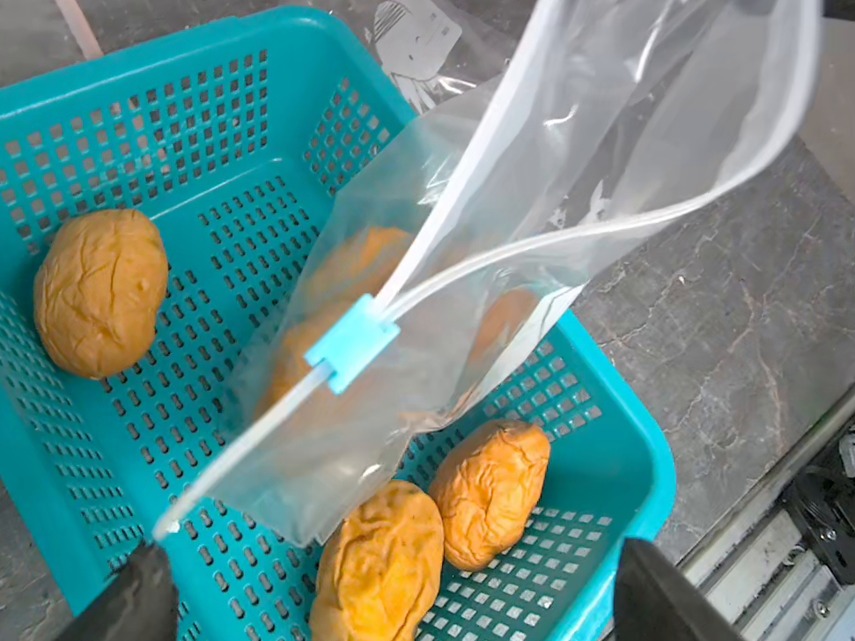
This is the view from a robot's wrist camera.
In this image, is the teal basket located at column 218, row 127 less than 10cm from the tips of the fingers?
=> no
